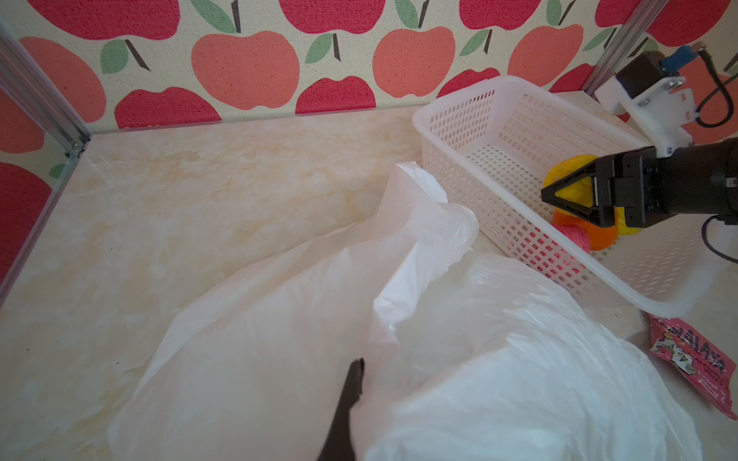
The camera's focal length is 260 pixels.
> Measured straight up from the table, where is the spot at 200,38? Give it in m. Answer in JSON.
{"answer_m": 0.123}
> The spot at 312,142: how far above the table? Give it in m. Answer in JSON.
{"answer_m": 0.000}
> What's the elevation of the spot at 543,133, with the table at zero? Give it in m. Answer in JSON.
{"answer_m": 0.067}
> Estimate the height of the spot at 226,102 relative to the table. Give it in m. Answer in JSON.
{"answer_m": 0.017}
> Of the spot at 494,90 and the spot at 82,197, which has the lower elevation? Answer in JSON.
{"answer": "spot at 82,197"}
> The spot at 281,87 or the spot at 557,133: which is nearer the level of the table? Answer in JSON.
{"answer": "spot at 281,87"}
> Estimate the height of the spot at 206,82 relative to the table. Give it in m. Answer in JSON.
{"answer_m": 0.056}
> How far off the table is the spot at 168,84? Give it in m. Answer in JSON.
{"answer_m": 0.056}
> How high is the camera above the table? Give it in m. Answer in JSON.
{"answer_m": 0.316}
